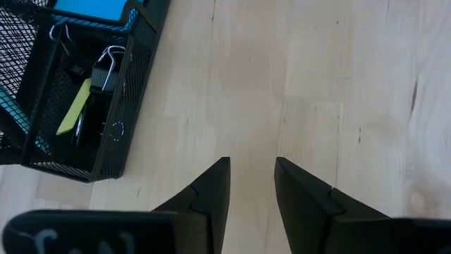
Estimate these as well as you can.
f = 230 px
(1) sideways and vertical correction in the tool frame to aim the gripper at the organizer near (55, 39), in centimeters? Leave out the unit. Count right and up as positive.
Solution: -13.7, 6.1
